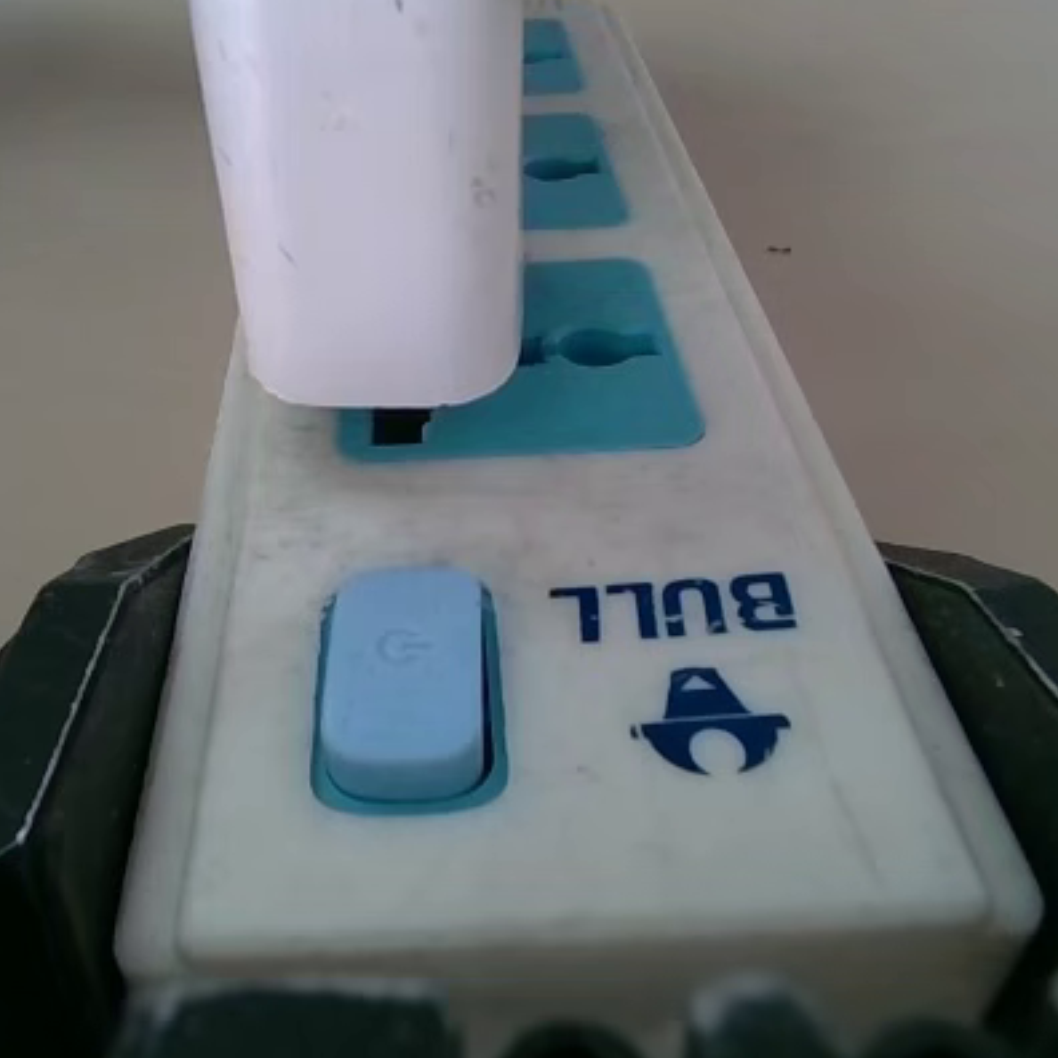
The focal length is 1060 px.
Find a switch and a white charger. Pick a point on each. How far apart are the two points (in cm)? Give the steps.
Switch: pixel (396, 679), depth: about 7.0 cm
White charger: pixel (359, 121), depth: about 6.9 cm
Offset across the image: about 3.7 cm
Depth offset = 7.0 - 6.9 = 0.1 cm
Total distance = sqrt(offset across the image^2 + depth offset^2) = sqrt(3.7^2 + 0.1^2) = 3.7 cm
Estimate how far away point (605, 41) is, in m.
0.171
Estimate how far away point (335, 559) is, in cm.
8.1
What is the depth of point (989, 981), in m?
0.064
